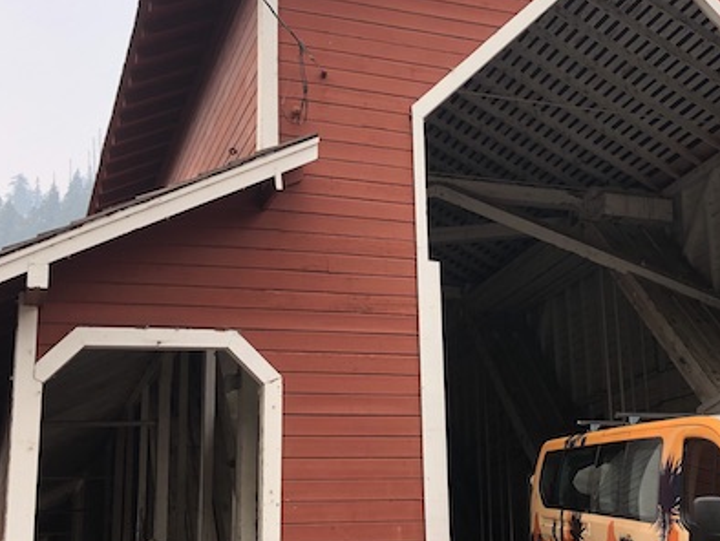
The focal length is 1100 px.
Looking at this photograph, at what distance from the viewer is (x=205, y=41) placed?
11.8 m

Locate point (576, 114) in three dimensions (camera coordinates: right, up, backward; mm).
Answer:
(2759, 1999, -13831)

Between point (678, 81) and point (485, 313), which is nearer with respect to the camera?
point (678, 81)

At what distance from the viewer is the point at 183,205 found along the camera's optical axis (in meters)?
7.91

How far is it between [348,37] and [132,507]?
10.3 m

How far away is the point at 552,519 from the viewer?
8670mm

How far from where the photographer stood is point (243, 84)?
9811 millimetres

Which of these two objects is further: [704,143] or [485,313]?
[485,313]

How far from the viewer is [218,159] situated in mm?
11128

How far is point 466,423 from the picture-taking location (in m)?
20.9

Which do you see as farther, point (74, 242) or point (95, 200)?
point (95, 200)

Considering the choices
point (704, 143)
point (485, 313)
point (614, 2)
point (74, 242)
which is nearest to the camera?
point (74, 242)

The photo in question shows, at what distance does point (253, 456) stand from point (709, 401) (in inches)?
244

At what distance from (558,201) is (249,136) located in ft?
21.9

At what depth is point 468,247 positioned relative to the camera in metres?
18.8

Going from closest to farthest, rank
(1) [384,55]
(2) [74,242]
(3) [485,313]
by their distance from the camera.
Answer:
(2) [74,242], (1) [384,55], (3) [485,313]

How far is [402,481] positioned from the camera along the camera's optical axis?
839 cm

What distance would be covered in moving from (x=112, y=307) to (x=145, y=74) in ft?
16.4

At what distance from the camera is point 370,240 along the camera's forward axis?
8900 millimetres

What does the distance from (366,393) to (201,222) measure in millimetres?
1796

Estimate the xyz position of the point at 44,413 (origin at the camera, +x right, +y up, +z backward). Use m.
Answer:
(-4.07, -1.88, -14.97)

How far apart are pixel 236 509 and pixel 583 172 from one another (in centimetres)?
801

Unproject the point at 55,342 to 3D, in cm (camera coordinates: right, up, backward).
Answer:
(-210, -51, -799)
